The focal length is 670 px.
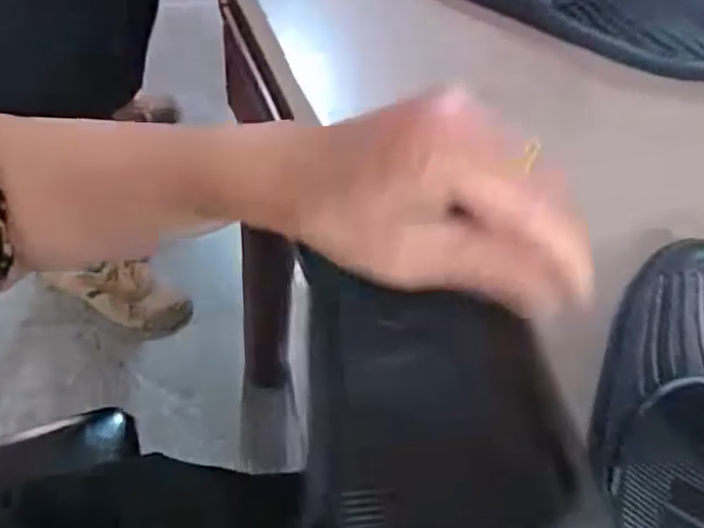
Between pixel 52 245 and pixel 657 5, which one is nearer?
pixel 52 245

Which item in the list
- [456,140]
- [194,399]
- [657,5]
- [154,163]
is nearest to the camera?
[456,140]

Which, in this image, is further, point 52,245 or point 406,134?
point 52,245

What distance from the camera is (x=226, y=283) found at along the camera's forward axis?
1307 millimetres

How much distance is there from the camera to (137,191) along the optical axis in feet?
0.990

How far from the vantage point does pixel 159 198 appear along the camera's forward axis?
0.296 metres

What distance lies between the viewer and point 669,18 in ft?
1.507

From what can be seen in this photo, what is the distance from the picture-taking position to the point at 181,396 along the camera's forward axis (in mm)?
1132

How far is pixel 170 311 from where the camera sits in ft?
3.969

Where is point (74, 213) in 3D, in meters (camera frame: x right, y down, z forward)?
(-0.134, -0.025, 0.324)

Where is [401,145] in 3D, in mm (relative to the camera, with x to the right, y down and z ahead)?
(16, -40, 221)

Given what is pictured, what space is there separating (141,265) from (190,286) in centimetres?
18.2

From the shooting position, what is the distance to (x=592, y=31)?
0.468 m

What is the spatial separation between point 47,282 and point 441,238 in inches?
42.84

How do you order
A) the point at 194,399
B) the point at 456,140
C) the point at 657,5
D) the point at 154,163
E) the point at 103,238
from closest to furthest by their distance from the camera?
1. the point at 456,140
2. the point at 154,163
3. the point at 103,238
4. the point at 657,5
5. the point at 194,399

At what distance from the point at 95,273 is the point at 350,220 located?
969 millimetres

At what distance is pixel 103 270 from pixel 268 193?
36.69 inches

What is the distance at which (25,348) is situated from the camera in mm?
1123

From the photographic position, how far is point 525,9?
0.480 metres

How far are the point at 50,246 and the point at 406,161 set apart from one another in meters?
0.215

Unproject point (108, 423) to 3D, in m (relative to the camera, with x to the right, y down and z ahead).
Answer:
(-0.240, 0.155, 0.678)

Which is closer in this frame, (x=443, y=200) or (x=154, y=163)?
(x=443, y=200)

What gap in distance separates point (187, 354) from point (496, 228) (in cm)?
102.4
